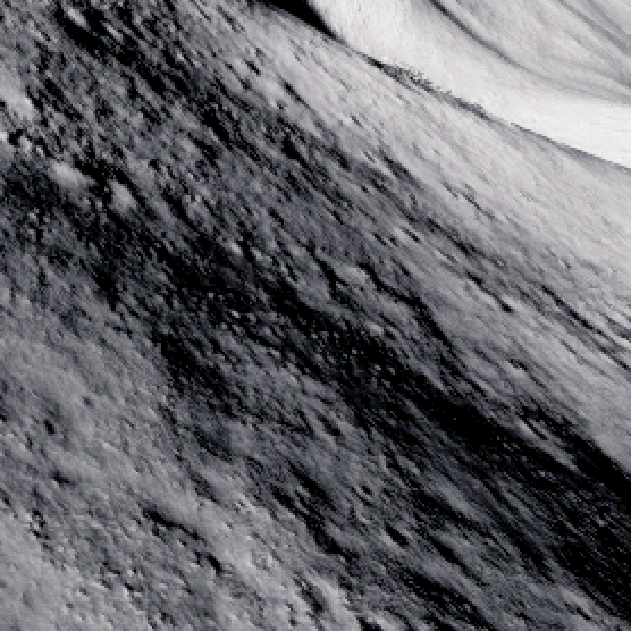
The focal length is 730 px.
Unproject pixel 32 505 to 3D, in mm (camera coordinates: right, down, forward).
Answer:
(-3511, 2394, 8911)

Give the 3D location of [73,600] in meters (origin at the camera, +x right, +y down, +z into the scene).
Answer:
(-2.73, 3.25, 7.96)

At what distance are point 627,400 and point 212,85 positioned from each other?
770 inches

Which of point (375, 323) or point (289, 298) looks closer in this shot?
point (289, 298)

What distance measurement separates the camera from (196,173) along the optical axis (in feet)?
71.7

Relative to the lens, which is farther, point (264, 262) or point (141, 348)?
point (264, 262)

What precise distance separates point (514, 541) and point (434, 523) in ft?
5.43

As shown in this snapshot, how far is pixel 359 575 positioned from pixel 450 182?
28509mm

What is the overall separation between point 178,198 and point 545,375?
1181 cm

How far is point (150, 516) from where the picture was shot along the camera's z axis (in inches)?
378

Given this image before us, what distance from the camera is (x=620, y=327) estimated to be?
29386mm

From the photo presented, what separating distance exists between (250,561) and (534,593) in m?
4.97

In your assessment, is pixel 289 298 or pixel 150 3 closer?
pixel 289 298

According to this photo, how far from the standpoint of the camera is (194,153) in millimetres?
23209

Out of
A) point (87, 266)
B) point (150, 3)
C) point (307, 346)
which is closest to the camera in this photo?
point (87, 266)

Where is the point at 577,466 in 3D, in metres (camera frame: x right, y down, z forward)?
(6.18, 3.60, 16.60)

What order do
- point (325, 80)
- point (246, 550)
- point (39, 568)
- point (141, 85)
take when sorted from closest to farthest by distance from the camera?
point (39, 568), point (246, 550), point (141, 85), point (325, 80)

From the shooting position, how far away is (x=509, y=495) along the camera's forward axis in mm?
14004

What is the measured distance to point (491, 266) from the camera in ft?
96.2

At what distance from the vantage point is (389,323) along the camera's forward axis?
64.0 feet

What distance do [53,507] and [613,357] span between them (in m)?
21.9

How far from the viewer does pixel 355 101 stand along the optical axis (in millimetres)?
38608

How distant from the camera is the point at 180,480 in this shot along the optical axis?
10.5 metres
